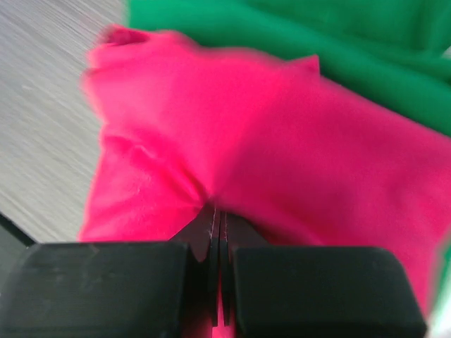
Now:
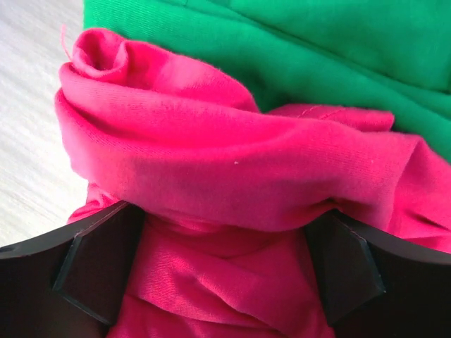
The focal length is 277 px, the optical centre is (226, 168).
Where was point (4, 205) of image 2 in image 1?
[56, 171]
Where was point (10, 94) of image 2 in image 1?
[70, 72]
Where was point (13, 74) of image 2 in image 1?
[75, 55]
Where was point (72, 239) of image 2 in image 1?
on the gripper
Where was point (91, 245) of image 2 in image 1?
on the gripper
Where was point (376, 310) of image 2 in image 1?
on the gripper
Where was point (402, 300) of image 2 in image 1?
on the gripper
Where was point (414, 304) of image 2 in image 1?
on the gripper
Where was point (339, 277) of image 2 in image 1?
on the gripper
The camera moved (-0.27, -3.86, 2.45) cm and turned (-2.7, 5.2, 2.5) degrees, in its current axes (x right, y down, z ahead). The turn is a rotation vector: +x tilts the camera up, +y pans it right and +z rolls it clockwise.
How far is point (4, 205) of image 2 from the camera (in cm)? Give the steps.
Same point in image 1: (56, 171)
Lens distortion: small
Without the rotation = (56, 171) rotated by (2.7, -5.2, -2.5) degrees = (19, 166)
Parallax in y = 166 - 205 = -39 px
Pixels from centre = 166 - 168 = -2 px
Depth = (focal length × move down - pixels from centre × move ahead) / parallax = (277 × (-3.86) - (-2) × 2.45) / (-39) = (-1069.22 - (-4.9)) / (-39) = -1064.32 / (-39) = 27.3 cm
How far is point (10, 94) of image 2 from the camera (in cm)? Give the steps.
Same point in image 1: (70, 72)
Lens distortion: small
Without the rotation = (70, 72) rotated by (2.7, -5.2, -2.5) degrees = (27, 59)
Parallax in y = 59 - 94 = -35 px
Pixels from centre = 59 - 168 = -109 px
Depth = (focal length × move down - pixels from centre × move ahead) / parallax = (277 × (-3.86) - (-109) × 2.45) / (-35) = (-1069.22 - (-267.05)) / (-35) = -802.17 / (-35) = 22.9 cm
